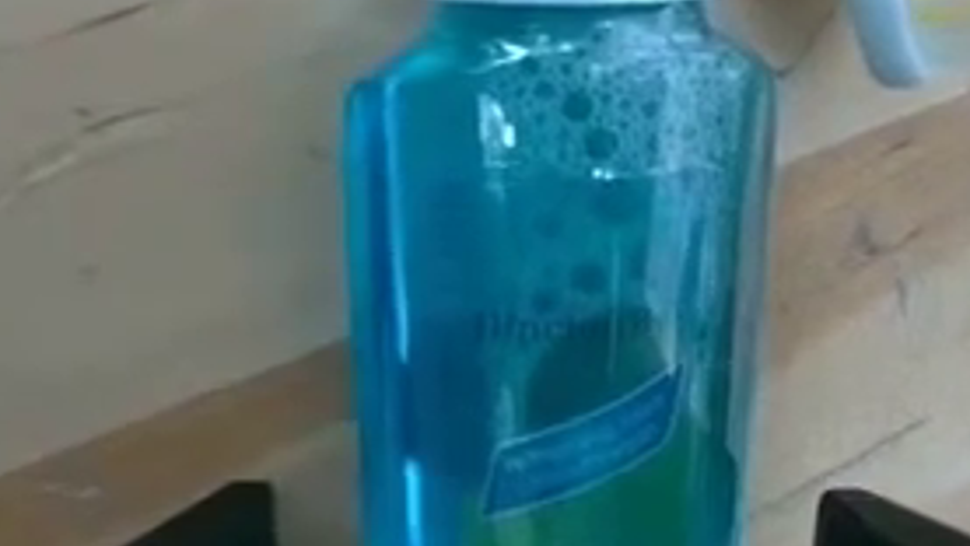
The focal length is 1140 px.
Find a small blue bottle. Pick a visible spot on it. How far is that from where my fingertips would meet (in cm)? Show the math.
Where the fingertips would meet: pixel (549, 530), depth: about 11.0 cm
Small blue bottle: pixel (562, 131), depth: about 8.3 cm
Ahead = object depth - fingertip depth = 8.3 - 11.0 = -2.7 cm
Right of the fingertips: about -0.1 cm
Down from the fingertips: about -3.4 cm
Straight-line distance = sqrt(ahead^2 + right^2 + down^2) = sqrt((-2.7)^2 + (-0.1)^2 + (-3.4)^2) = 4.3 cm
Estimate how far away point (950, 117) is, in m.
0.11
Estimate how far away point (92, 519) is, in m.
0.11
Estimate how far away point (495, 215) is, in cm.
8.5
